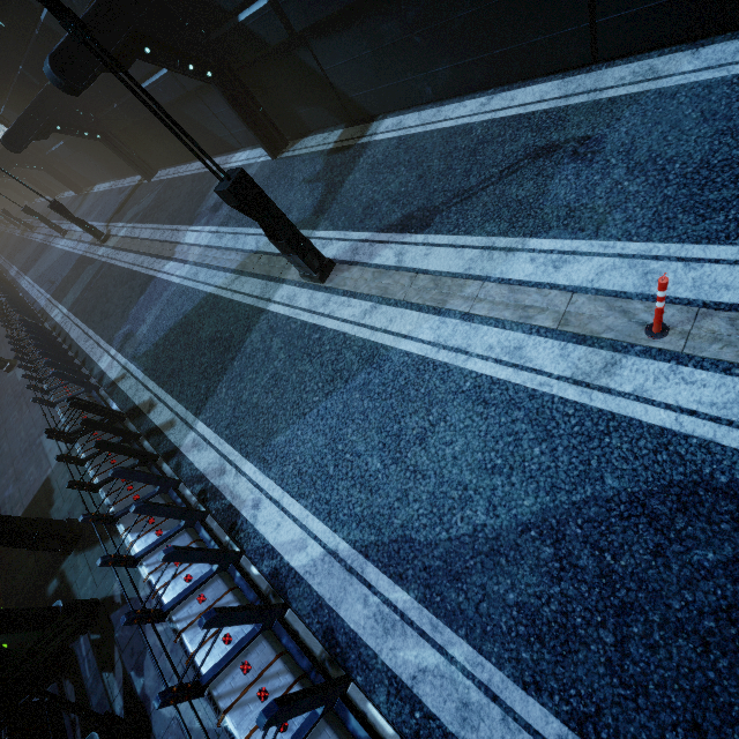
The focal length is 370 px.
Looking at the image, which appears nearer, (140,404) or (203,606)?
(203,606)

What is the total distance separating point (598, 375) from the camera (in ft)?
13.7

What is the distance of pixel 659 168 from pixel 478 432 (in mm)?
4272

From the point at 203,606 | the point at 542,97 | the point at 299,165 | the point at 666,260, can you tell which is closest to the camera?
the point at 666,260

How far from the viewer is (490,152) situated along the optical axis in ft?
22.2

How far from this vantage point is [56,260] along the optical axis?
78.1ft

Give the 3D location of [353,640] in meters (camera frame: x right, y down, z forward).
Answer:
(-0.18, 3.16, 4.31)

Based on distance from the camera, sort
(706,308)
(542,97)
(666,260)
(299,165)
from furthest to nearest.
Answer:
(299,165) > (542,97) > (666,260) > (706,308)

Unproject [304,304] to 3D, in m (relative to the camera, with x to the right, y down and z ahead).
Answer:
(-1.36, -1.36, 7.71)

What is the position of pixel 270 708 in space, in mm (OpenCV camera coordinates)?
(-863, 2961, 3229)

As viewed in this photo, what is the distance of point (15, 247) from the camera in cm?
3803

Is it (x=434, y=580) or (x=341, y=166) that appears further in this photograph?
(x=341, y=166)

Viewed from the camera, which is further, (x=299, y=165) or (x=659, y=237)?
(x=299, y=165)

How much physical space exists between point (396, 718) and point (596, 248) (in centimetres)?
593

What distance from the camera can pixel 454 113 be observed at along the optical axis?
7895mm

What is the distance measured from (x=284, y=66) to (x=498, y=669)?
505 inches

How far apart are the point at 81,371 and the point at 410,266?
12.3m

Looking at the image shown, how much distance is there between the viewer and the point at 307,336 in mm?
7188

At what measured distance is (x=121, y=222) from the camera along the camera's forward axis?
19078 mm

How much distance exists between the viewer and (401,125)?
347 inches

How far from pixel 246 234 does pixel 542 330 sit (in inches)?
350

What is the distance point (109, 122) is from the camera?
17359mm

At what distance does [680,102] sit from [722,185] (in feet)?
5.72
